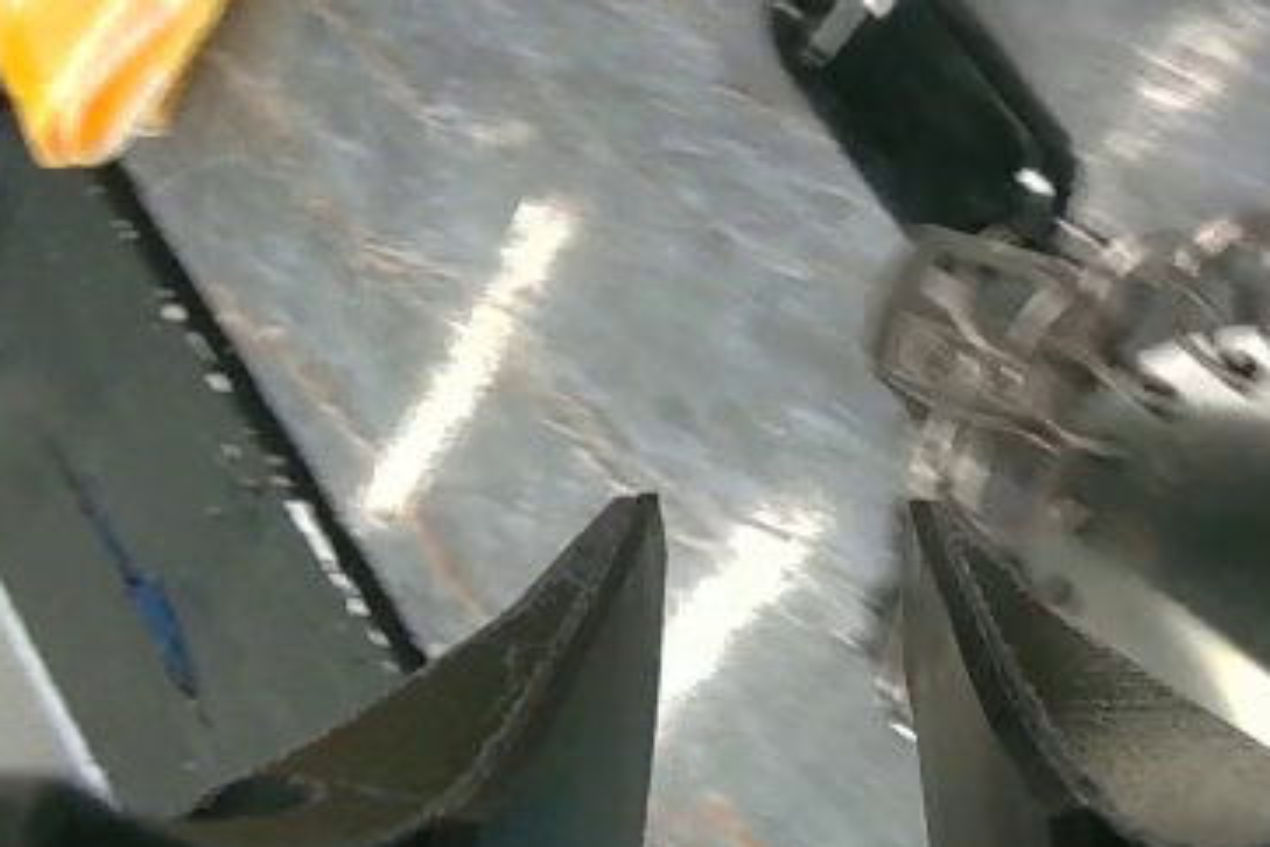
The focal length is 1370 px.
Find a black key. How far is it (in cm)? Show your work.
Pixel: (960, 152)
Opposite edges: (844, 149), (989, 38)
Apparent size = sqrt((989 - 844)^2 + (149 - 38)^2) = 183 px
Real size ≈ 2.2 cm
Depth = focal length * real size / apparent size = 1370 * 2.2 / 183 = 16.5 cm
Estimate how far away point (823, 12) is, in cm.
16.8
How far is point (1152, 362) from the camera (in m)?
0.149
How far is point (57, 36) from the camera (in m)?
0.254
